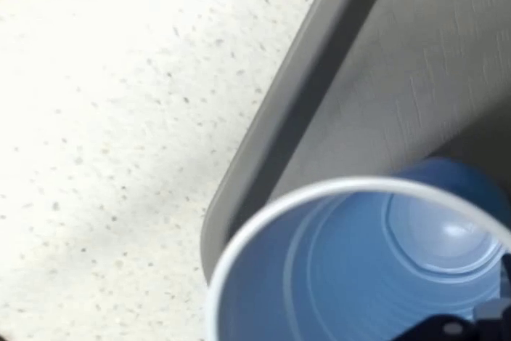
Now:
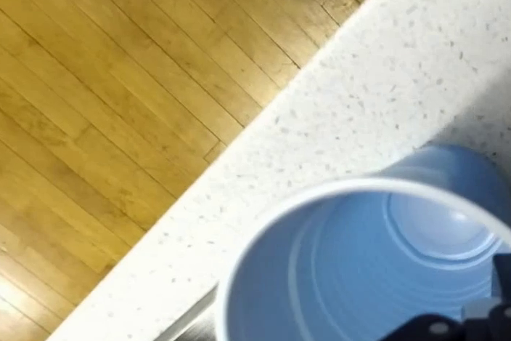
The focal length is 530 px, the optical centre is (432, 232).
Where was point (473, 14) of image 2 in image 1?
[87, 52]
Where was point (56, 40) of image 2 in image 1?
out of view
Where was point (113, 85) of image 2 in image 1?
out of view
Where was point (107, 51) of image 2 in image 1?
out of view
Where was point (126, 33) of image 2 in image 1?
out of view
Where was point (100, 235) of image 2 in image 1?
out of view
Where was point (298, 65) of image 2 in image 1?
hidden
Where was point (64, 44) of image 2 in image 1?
out of view
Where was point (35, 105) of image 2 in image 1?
out of view
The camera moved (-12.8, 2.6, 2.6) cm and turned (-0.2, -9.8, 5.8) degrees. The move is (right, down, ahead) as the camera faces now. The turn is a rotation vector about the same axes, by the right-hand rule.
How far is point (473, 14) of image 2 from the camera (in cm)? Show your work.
Match in image 1: (87, 52)
Lens distortion: small
With the camera's turn undone = (87, 52) rotated by (0.2, 9.8, -5.8) degrees = (189, 95)
Parallax in x = 189 - 473 = -284 px
Pixels from centre = 189 - 432 = -243 px
Depth = (focal length × move right - pixels from centre × move ahead) / parallax = (530 × (-12.8) - (-243) × 2.6) / (-284) = (-6784 - (-631.8)) / (-284) = -6152.2 / (-284) = 21.7 cm
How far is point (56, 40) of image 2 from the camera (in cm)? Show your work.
Match in image 1: out of view, so can't triangulate
Estimated depth ≈ 106.4 cm
